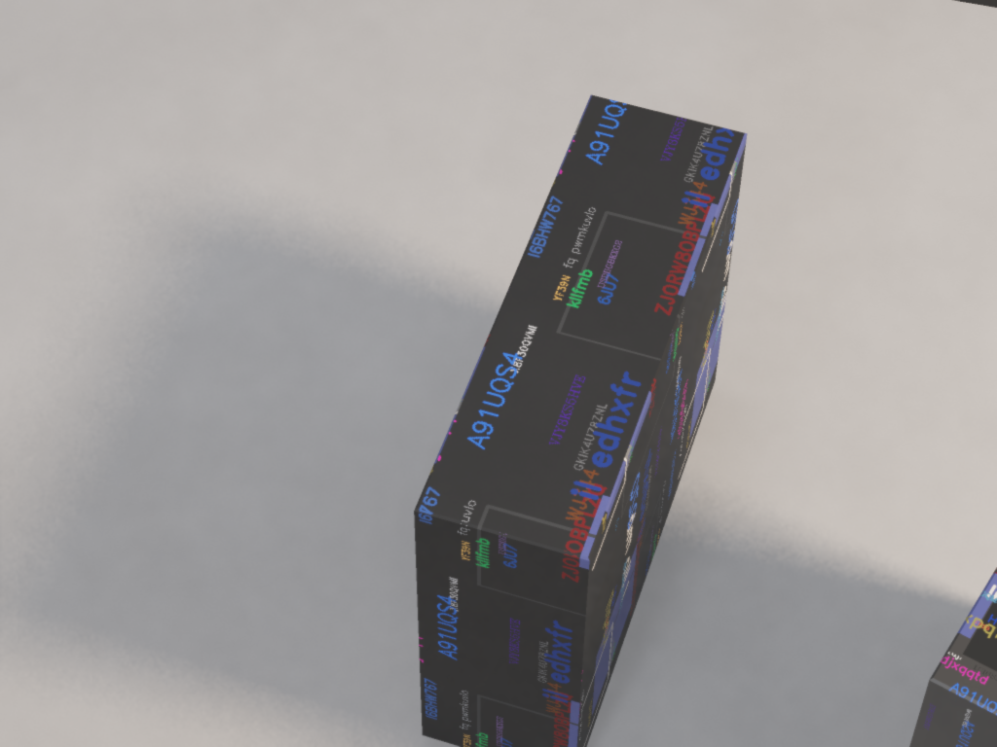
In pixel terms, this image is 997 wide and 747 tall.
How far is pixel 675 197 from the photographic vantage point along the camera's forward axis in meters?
0.89

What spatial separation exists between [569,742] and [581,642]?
7.3 cm

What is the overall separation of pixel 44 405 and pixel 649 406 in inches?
11.78

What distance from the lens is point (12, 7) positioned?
1.16 meters

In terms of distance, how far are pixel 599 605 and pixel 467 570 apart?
54 millimetres

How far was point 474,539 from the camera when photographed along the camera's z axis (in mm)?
816

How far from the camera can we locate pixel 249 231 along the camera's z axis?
1.08 metres

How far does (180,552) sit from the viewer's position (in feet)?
3.23

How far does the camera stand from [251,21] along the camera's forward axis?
1.16 m

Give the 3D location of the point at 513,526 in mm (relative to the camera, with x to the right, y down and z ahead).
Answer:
(5, 50, 810)

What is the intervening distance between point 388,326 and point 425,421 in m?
0.05

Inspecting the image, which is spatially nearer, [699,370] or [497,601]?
[497,601]

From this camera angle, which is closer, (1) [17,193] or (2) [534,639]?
(2) [534,639]

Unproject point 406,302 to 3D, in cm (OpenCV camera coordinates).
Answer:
(-3.9, -3.1, 106.2)

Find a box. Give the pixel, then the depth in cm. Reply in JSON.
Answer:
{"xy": [574, 432], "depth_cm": 83.2}

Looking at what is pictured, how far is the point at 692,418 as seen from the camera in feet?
3.25

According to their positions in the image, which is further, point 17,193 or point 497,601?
point 17,193

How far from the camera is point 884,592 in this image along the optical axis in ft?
3.21
